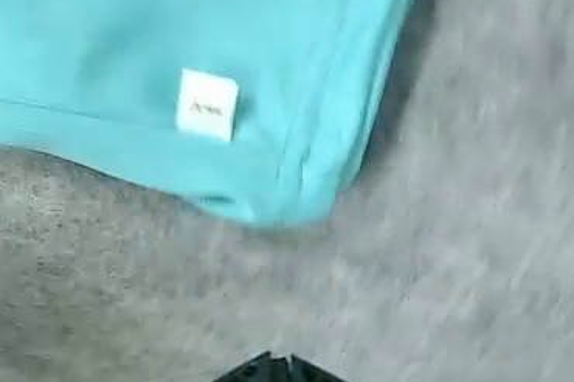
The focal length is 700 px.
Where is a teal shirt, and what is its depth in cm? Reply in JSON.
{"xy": [45, 34], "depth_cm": 20.7}
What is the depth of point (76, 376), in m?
0.25
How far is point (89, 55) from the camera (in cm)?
20.9
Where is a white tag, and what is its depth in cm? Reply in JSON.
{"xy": [208, 97], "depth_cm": 21.2}
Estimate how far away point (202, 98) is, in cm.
21.2
